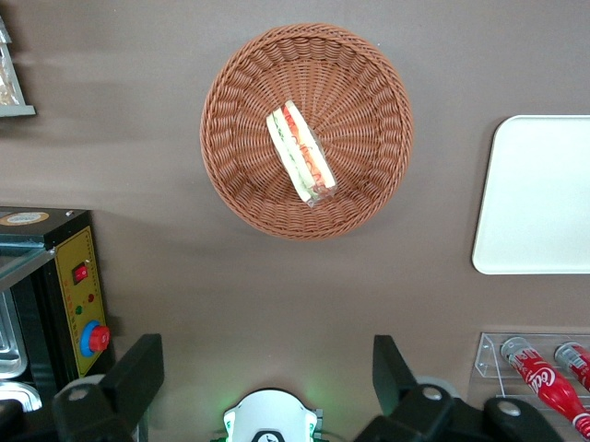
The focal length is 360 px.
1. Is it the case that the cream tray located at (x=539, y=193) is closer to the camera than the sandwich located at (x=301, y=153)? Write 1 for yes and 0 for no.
0
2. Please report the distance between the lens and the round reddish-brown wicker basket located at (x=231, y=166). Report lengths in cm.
53.6 cm, roughly.
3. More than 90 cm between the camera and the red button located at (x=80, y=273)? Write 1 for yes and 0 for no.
0
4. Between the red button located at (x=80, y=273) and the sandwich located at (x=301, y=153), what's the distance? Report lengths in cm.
It's about 39.0 cm.
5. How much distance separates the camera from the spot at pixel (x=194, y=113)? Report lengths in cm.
Estimated at 53.2 cm.
